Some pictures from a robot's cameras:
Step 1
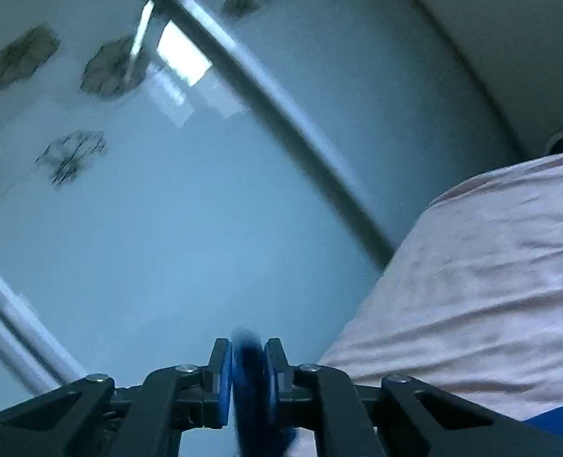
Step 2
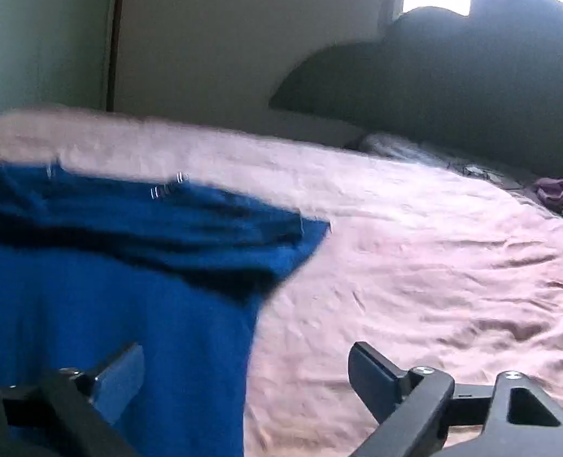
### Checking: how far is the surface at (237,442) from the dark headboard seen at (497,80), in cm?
165.3

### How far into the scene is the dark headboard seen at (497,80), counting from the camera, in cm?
138.1

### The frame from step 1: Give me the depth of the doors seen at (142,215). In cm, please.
74.0

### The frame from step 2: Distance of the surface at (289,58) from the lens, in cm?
150.9

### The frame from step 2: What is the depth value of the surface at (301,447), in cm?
17.7

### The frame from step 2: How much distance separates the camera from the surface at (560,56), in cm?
128.5

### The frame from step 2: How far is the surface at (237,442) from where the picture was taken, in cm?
17.0

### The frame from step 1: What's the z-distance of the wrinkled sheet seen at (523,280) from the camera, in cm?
37.4

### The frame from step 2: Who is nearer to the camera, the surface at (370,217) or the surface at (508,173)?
surface at (370,217)

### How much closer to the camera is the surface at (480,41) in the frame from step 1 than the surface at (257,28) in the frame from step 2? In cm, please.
31.1

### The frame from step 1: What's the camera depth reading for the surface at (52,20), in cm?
70.9

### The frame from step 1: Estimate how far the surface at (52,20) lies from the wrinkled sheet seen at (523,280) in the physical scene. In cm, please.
97.2

